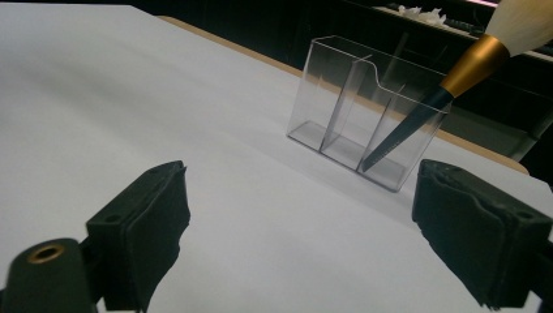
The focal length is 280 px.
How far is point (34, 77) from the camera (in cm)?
28.9
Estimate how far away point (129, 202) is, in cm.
6.8
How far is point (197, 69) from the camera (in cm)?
40.6
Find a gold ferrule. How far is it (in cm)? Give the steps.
Pixel: (487, 55)
Edge pixels: (463, 56), (484, 77)
Size in pixels = sqrt((484 - 463)^2 + (77 - 56)^2) = 30 px
Actual size ≈ 2.3 cm
Depth = focal length * actual size / size in pixels = 280 * 2.3 / 30 = 21.5 cm
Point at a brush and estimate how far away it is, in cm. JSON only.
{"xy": [519, 29], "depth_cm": 19.9}
